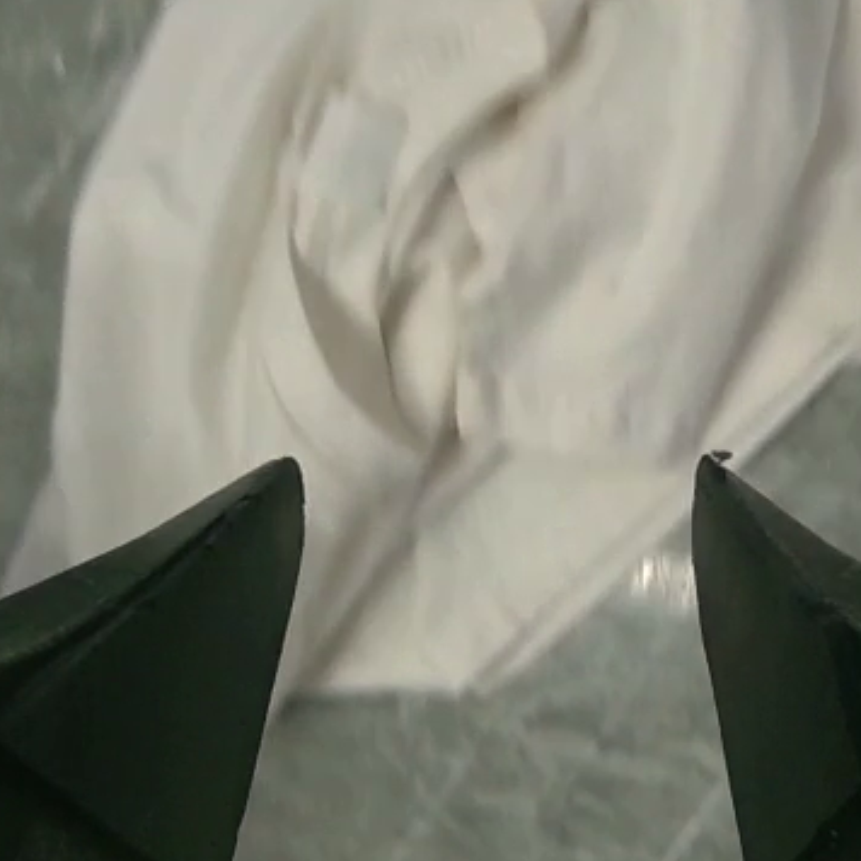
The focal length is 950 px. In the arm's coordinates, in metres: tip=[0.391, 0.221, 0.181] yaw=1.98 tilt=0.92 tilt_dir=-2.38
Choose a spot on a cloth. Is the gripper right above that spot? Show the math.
Cloth: at (516, 180)
Where the gripper would land: (737, 408)
Gap right in the picture ≈ -0.064 m
Gap up in the picture ≈ 0.073 m
Picture right, in the arm's axes = (cos(yaw), sin(yaw)) = (cos(1.98), sin(1.98)) = (-0.398, 0.917)
Picture up, in the arm's axes = (-sin(yaw), cos(yaw)) = (-0.917, -0.398)
Move = gap right × picture right + gap up × picture up = -0.064 × (-0.398, 0.917) + 0.073 × (-0.917, -0.398) = (-0.041, -0.088) m
Target = tip + move = (0.391, 0.221) + (-0.041, -0.088) = (0.350, 0.133) m
Distance to move = √((-0.041)² + (-0.088)²) = 0.097 m
Lined up (within 0.02 m)? 0.097 ≥ 0.02, so no
